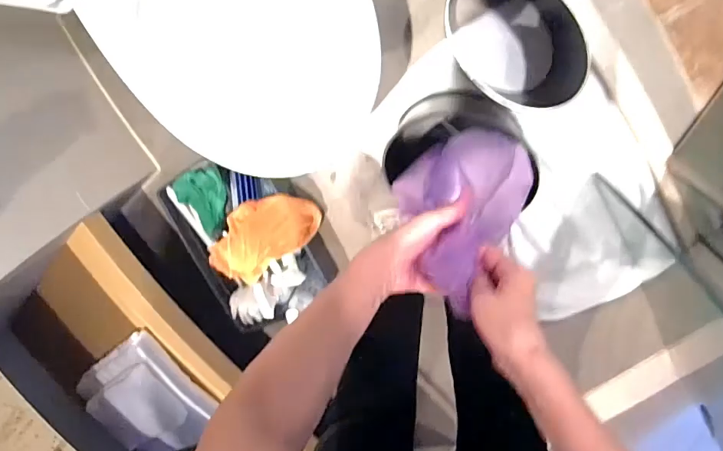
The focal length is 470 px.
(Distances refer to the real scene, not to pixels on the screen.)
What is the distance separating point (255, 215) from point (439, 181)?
45.2cm

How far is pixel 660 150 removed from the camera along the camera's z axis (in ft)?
2.823

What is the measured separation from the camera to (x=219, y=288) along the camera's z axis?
1.097m

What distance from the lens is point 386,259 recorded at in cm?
49.4

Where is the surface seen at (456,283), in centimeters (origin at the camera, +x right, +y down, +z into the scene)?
(9.6, 5.9, 46.7)

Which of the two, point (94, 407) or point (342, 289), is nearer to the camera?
point (342, 289)

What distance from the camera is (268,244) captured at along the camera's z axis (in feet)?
3.023

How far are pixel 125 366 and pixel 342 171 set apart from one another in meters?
0.630

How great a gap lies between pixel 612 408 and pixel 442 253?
3.770ft

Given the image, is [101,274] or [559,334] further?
[559,334]

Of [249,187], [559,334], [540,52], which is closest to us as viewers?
[540,52]

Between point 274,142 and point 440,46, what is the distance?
46.0cm

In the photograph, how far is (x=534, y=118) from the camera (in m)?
0.879

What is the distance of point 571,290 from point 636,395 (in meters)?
0.517

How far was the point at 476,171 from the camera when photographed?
546 mm

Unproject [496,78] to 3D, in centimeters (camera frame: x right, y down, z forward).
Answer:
(26.6, -30.0, 88.9)

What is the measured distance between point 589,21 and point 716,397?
44.57 inches

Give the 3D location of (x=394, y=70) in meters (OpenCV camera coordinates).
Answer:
(0.060, -0.317, 0.929)

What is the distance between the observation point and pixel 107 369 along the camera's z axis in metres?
0.882

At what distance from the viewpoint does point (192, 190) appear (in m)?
0.975

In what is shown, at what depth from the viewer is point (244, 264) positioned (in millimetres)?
908

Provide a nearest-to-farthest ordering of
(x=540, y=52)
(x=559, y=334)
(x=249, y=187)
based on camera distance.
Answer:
(x=540, y=52)
(x=249, y=187)
(x=559, y=334)
